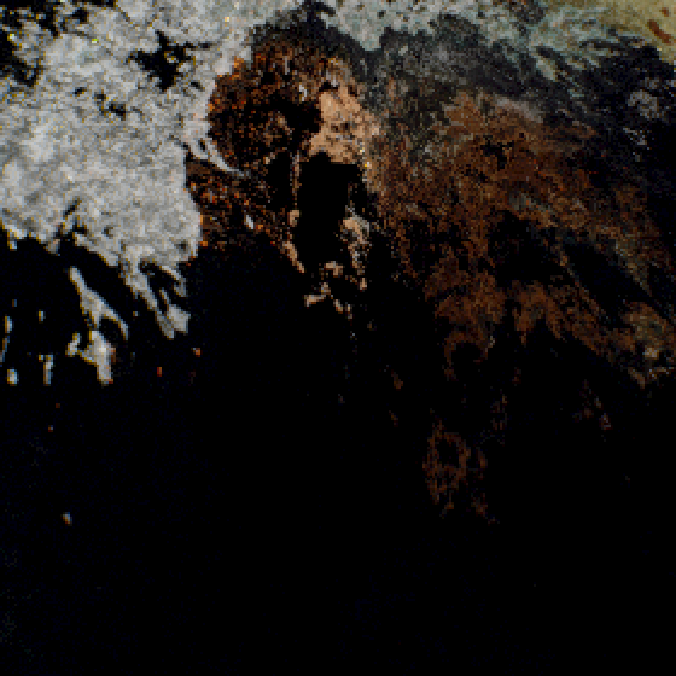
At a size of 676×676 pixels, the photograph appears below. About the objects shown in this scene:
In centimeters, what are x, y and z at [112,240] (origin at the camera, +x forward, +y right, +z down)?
(133, -38, -17)

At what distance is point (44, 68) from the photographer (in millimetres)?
9454

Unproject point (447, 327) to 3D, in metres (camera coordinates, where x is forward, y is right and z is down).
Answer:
(0.98, 0.14, -0.02)

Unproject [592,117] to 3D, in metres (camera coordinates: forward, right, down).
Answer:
(1.60, 0.56, -0.48)

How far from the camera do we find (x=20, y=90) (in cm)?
916

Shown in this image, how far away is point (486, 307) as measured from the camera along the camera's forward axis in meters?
1.04

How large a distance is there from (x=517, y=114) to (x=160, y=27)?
10540mm

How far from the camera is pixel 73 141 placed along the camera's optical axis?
903cm

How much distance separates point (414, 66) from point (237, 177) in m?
0.42

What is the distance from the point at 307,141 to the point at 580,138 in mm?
615

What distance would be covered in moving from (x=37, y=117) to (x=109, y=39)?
6.29ft

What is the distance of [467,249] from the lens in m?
1.11

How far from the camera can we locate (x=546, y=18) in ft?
43.8

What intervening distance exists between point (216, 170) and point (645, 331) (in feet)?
2.99

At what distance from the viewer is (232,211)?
1.50 m

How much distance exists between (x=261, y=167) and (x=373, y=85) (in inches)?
10.0

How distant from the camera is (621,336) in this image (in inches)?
44.2

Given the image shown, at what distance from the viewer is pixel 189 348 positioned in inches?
46.0
